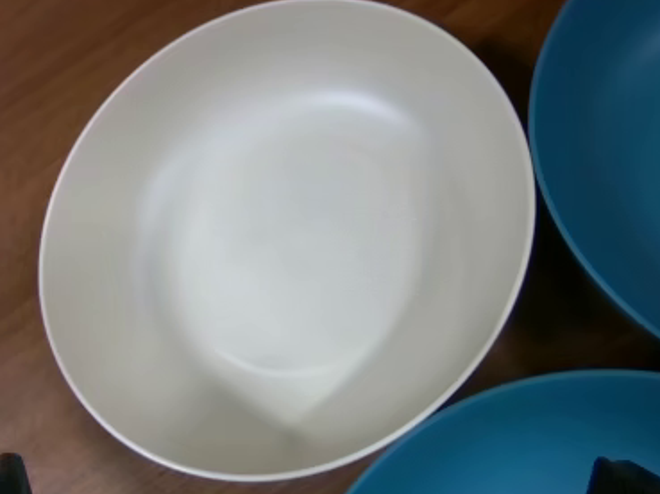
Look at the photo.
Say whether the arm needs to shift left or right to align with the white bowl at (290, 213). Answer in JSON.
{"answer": "left"}
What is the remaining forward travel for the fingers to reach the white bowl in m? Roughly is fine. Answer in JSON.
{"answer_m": 0.19}
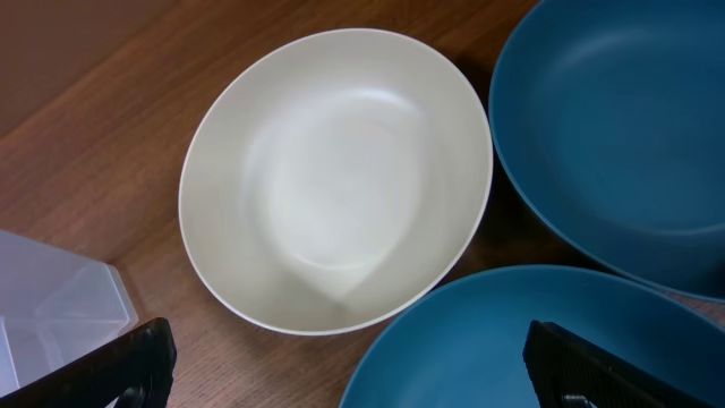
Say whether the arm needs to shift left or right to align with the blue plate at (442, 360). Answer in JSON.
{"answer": "right"}
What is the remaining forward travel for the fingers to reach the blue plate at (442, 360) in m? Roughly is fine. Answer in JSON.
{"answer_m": 0.08}
